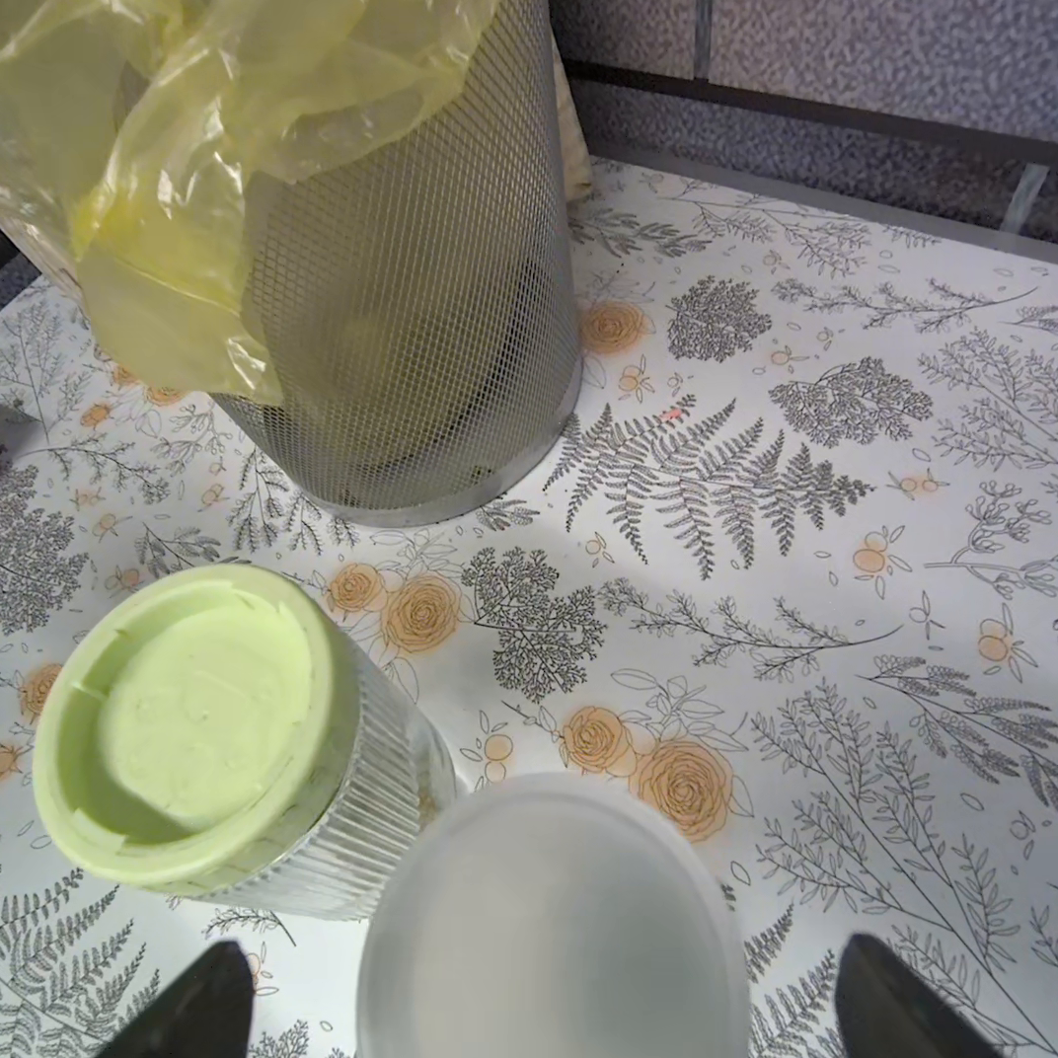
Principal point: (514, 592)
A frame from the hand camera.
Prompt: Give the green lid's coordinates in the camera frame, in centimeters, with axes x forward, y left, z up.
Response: (17.5, 8.8, -3.0)

